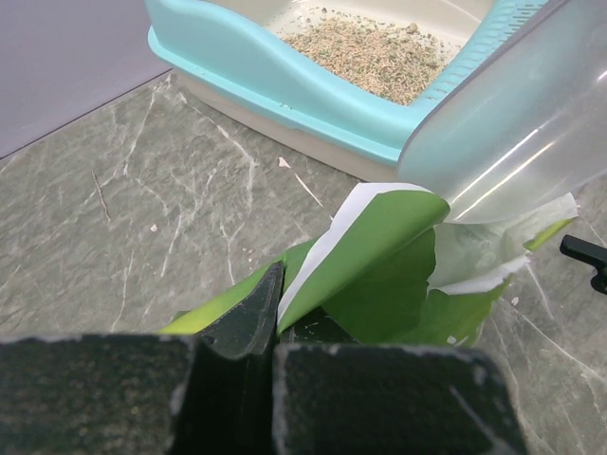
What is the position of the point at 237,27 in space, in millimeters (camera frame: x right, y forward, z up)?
(-62, 356, 196)

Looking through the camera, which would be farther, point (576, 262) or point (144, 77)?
point (144, 77)

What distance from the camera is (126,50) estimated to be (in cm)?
57.6

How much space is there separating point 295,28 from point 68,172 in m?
0.412

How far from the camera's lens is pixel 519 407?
0.298m

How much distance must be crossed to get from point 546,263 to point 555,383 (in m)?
0.109

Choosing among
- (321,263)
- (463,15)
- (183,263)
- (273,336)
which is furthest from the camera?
(463,15)

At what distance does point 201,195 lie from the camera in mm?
464

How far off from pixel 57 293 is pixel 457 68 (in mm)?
500

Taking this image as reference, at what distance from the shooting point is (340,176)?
0.442m

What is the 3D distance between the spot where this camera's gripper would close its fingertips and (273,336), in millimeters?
69

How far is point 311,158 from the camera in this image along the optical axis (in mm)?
463

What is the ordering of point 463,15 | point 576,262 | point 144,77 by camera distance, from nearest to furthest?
point 576,262
point 463,15
point 144,77

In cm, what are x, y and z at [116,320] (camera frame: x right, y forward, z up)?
(-20.1, 39.8, -9.8)

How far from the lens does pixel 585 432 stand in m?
0.283

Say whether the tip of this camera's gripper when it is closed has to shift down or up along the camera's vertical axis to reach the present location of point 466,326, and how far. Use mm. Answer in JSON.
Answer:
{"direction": "down", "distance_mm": 27}

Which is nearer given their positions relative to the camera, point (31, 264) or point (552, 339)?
point (552, 339)

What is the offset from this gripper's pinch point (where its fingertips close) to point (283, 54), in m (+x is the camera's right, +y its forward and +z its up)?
(-0.012, 0.196, 0.182)

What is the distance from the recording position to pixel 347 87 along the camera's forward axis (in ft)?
1.105

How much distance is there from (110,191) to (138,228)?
0.086 m

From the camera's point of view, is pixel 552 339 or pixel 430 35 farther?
pixel 430 35

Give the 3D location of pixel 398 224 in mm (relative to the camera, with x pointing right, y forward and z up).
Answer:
(28, 106, 2)

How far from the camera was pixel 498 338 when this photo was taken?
0.326 meters

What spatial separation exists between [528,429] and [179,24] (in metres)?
0.513

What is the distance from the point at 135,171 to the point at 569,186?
0.500 meters

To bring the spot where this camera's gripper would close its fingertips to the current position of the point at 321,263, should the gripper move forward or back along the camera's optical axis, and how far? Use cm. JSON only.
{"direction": "back", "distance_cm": 4.7}

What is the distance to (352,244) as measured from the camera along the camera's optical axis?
10.4 cm
